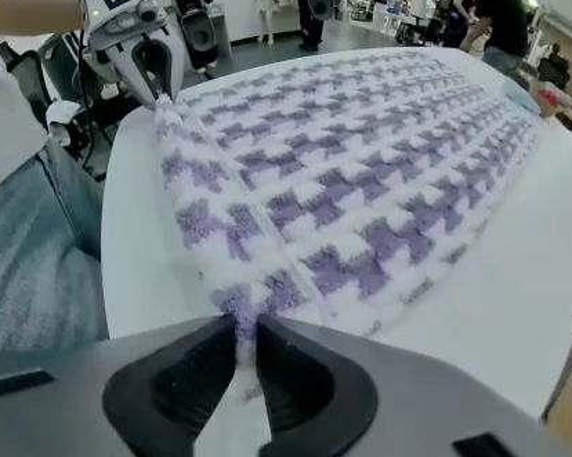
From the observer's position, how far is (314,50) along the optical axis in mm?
2723

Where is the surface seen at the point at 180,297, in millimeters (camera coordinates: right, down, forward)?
(-74, 51, 134)

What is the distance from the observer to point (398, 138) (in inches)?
7.95

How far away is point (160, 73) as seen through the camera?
8.28 inches

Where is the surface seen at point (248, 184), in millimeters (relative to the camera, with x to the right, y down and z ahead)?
(-30, -35, 162)

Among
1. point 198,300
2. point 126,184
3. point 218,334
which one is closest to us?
point 218,334

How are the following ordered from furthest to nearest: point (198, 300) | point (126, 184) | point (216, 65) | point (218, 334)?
point (216, 65) > point (126, 184) > point (198, 300) > point (218, 334)

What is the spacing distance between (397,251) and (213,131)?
0.700ft

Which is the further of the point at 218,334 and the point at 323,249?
the point at 323,249

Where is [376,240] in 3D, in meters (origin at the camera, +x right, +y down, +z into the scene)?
(0.067, 0.010, 0.153)

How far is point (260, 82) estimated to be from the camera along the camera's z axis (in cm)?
28.1

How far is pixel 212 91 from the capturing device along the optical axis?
0.866 feet

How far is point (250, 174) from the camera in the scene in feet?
0.552

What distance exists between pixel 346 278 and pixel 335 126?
0.162m

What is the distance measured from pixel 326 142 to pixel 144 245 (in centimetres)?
19.0

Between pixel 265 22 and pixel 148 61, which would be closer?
pixel 148 61

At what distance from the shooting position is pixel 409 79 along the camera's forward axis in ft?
1.042

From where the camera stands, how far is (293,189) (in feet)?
0.531

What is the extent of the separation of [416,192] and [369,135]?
75 millimetres

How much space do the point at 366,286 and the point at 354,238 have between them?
0.113 feet

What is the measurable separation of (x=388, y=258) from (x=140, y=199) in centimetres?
21.9

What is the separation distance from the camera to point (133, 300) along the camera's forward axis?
0.421 ft
